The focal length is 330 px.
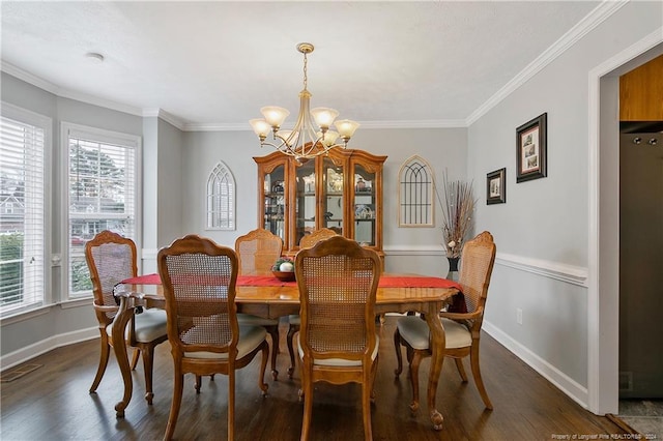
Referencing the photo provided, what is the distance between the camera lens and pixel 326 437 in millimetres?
1813

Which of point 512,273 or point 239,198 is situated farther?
point 239,198

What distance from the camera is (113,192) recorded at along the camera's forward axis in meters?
3.62

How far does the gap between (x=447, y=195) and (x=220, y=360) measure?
3.35 m

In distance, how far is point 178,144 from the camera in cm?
432

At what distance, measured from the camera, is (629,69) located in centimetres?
194

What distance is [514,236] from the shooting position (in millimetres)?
3104

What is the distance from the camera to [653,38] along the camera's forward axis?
1680mm

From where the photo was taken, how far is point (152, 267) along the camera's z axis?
152 inches

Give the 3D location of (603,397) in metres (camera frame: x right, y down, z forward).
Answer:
(1.67, 1.08, 2.02)

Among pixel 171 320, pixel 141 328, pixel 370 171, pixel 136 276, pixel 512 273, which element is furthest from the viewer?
pixel 370 171

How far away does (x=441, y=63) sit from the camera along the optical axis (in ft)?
8.71

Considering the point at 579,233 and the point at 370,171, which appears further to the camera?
the point at 370,171

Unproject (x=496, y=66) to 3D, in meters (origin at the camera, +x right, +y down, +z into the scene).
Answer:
(1.37, -1.28, 2.74)

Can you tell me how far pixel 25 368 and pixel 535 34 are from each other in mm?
4614

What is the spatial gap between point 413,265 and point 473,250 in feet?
6.61

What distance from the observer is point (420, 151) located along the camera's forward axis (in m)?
4.23

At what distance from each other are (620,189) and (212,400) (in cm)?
301

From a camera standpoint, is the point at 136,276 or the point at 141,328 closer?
the point at 141,328

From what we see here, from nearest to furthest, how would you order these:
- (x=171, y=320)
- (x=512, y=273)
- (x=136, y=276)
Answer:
(x=171, y=320) < (x=136, y=276) < (x=512, y=273)

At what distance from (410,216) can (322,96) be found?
187cm

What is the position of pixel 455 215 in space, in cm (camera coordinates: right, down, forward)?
(153, -6, 408)

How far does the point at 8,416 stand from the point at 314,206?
9.74 ft
